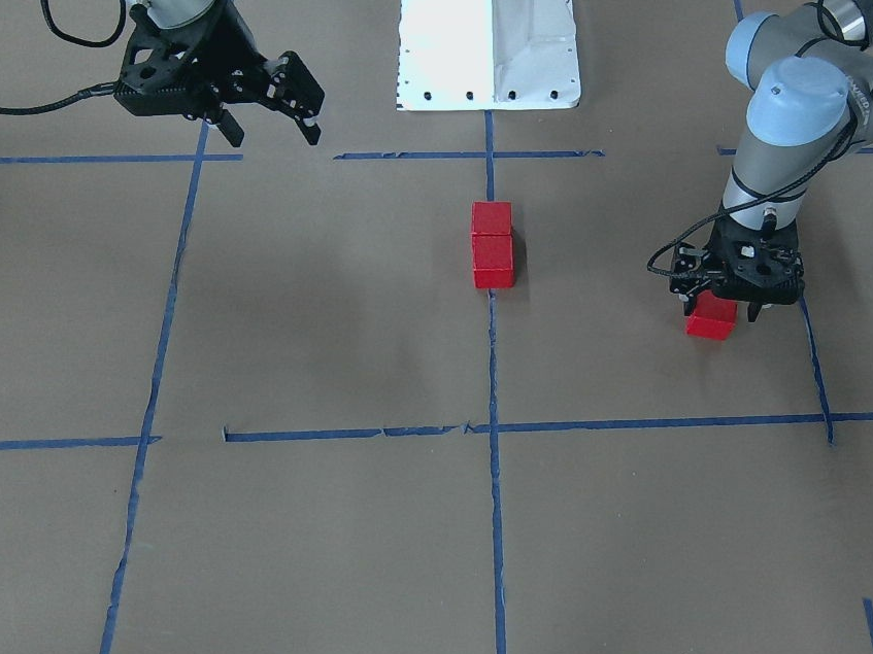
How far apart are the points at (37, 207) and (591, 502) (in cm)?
80.8
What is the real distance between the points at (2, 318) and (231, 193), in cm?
30.8
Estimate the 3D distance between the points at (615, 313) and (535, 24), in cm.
46.0
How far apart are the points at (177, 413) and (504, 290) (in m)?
0.411
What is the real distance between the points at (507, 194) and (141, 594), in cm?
63.8
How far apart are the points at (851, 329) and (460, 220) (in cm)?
52.8
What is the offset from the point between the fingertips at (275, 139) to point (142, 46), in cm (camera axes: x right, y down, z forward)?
-5.3, -3.3, -15.9
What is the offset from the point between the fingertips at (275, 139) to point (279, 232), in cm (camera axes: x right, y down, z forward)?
-5.7, 7.3, 16.7
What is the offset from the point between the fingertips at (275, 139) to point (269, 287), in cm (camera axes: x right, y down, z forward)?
-5.9, 14.8, 13.6
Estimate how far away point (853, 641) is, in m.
0.753
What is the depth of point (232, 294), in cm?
88.7
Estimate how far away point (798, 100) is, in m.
0.591
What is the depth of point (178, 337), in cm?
87.0
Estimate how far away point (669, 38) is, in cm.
110.9
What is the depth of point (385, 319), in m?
0.887
